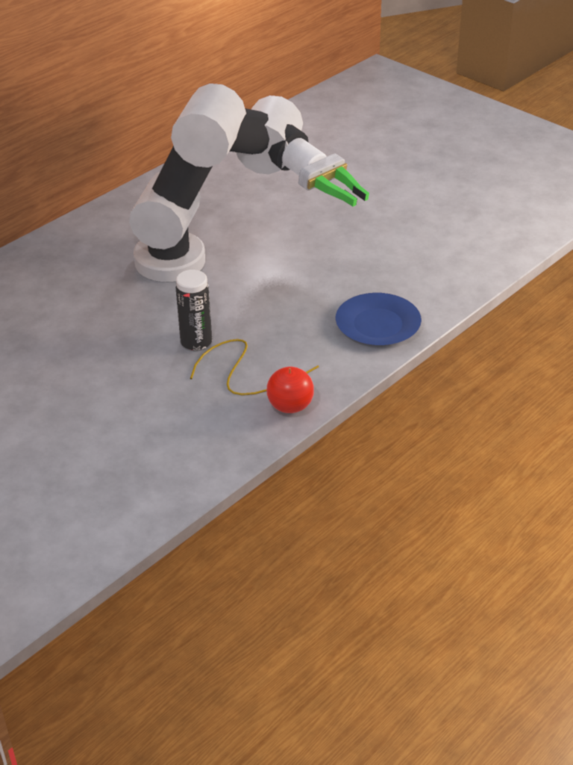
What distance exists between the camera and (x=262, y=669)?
2478 millimetres

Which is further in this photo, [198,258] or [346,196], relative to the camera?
[198,258]

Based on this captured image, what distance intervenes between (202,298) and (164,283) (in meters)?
0.26

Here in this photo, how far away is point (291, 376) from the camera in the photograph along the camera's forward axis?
2.11 metres

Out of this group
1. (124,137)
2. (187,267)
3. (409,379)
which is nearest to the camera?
(187,267)

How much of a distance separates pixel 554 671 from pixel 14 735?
1.08m

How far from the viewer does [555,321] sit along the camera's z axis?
3.33m

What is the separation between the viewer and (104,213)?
2.65 metres

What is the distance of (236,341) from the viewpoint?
2.31 meters

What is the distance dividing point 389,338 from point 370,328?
0.159 feet

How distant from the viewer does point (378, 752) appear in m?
2.33

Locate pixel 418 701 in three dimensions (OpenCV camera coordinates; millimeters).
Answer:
(260, 630, 2415)

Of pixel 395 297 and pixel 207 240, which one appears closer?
pixel 395 297

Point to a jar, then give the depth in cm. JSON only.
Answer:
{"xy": [193, 310], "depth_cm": 222.1}

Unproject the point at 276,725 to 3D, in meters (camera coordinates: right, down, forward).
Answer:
(-0.020, 0.666, 2.378)

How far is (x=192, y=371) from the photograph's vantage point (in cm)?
223.7

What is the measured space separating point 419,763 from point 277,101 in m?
1.31

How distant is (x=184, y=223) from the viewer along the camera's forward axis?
237.8 cm
